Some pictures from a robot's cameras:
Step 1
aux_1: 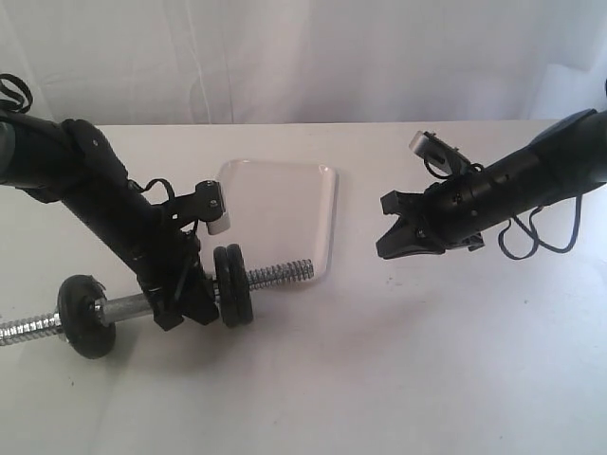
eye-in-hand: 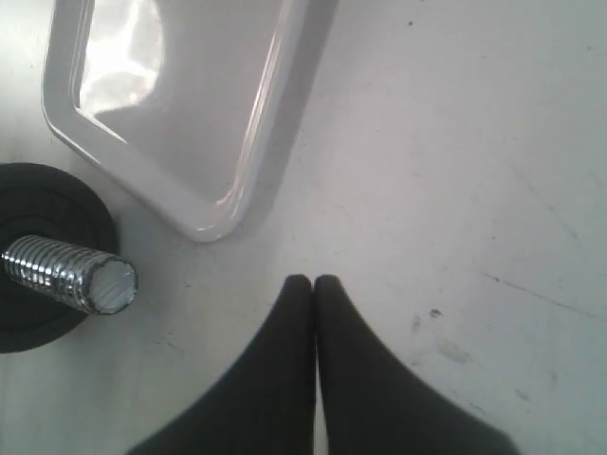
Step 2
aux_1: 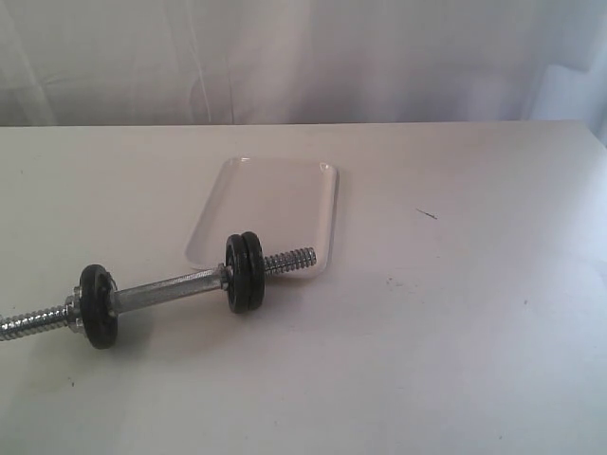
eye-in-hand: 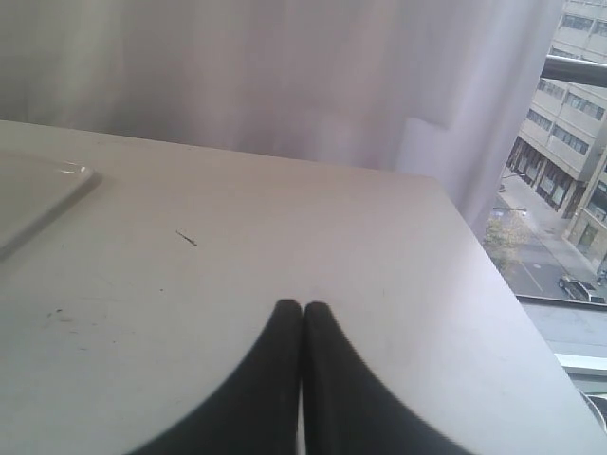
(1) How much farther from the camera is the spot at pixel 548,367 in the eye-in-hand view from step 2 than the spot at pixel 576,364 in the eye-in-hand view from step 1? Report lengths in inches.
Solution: 10.3
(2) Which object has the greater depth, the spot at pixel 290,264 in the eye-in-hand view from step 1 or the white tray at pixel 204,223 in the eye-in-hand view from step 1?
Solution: white tray at pixel 204,223 in the eye-in-hand view from step 1
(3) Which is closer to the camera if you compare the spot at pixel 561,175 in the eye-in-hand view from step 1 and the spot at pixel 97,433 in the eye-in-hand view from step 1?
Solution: spot at pixel 561,175 in the eye-in-hand view from step 1
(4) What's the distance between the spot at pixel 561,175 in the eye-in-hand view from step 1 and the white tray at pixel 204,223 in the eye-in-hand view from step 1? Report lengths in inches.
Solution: 5.6
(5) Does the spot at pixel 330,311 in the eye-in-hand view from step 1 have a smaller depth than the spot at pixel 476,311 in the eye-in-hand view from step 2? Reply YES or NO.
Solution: YES.
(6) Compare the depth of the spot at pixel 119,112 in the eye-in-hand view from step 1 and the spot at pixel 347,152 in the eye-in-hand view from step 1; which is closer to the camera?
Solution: spot at pixel 347,152 in the eye-in-hand view from step 1
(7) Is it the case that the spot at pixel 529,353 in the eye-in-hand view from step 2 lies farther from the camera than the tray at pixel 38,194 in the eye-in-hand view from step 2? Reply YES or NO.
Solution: NO.
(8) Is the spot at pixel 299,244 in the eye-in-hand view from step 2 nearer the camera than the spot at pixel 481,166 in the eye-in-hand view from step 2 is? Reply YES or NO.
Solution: YES.
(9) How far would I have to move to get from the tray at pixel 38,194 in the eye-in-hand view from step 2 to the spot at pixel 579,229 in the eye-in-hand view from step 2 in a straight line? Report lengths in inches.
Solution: 96.8
